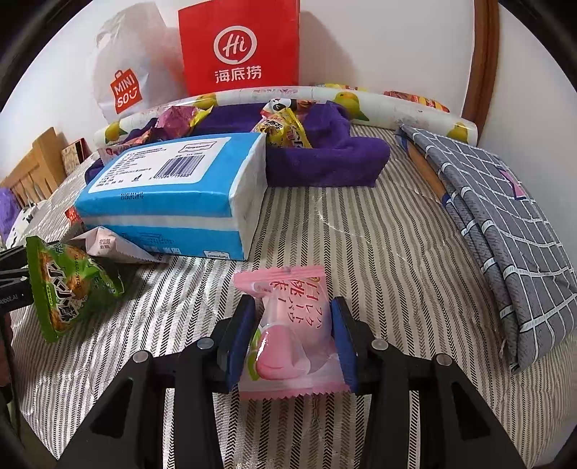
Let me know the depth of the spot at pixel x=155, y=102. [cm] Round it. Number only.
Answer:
33
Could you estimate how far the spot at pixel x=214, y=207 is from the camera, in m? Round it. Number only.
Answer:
0.11
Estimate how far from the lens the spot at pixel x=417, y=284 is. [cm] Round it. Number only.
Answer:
14
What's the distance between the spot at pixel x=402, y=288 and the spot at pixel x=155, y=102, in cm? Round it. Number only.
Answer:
53
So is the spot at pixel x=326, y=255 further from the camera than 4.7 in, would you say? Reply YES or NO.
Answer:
YES.
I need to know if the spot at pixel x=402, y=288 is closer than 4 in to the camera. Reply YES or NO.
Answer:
NO.
